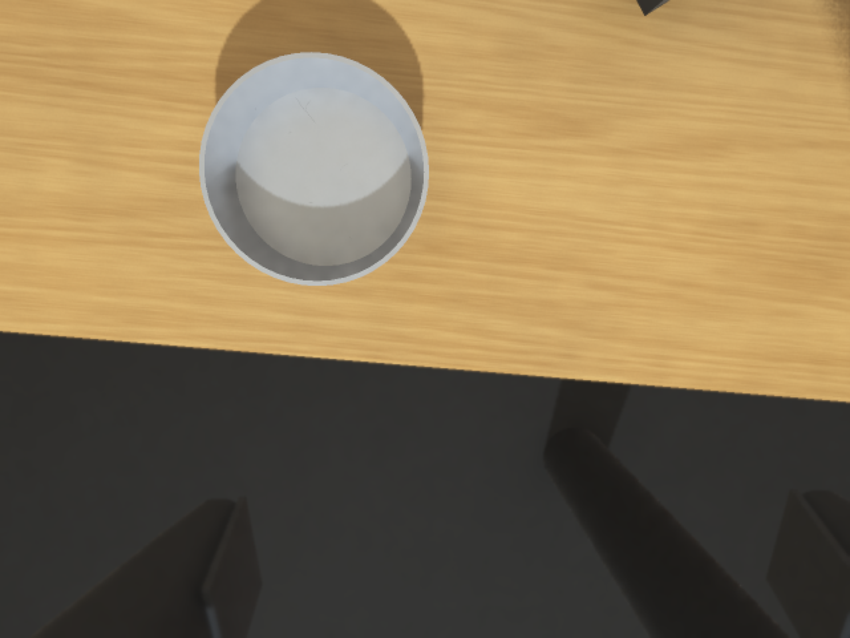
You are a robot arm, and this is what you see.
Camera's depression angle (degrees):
82
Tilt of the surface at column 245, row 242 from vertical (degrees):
7
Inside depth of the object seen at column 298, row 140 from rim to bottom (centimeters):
2.8
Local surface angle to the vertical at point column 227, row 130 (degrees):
8
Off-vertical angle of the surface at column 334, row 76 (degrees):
9
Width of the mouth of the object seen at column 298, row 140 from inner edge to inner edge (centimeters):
7.6
